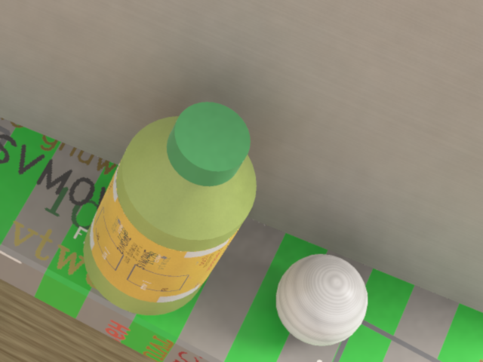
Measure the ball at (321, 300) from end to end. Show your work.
True size ≈ 3.9 cm
Opposite edges: (321, 254), (321, 345)
Size in pixels = 345 − 254 = 91 px
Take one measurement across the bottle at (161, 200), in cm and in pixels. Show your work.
True size ≈ 5.4 cm
Opposite edges: (114, 173), (231, 240)
Size in pixels = √((231 − 114)² + (240 − 173)²) = 135 px
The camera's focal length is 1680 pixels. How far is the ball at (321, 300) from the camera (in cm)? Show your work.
Depth = focal length × true size / size in pixels = 1680 × 3.9 / 91 = 72.0 cm
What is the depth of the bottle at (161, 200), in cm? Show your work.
Depth = focal length × true size / size in pixels = 1680 × 5.4 / 135 = 67.2 cm
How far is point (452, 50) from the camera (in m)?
0.617
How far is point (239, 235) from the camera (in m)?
0.756
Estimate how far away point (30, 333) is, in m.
1.584
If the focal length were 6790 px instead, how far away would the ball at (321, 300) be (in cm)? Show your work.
Depth = focal length × true size / size in pixels = 6790 × 3.9 / 91 = 291.0 cm
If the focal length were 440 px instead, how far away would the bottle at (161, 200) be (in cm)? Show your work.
Depth = focal length × true size / size in pixels = 440 × 5.4 / 135 = 17.6 cm
